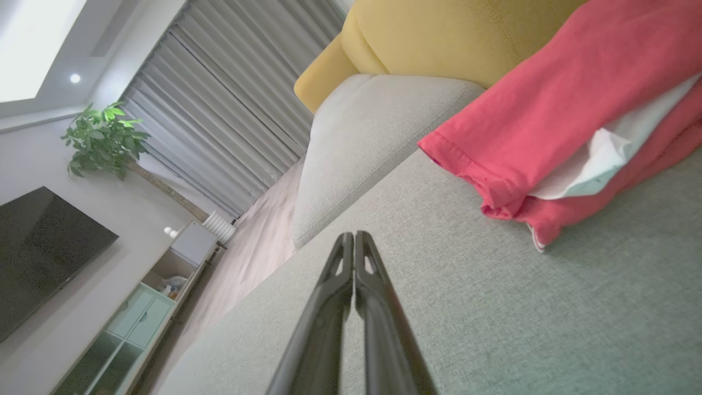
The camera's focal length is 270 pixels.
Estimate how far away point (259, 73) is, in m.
3.20
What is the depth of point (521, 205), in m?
0.17
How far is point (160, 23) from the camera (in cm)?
282.2
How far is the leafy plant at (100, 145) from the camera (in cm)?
261.0
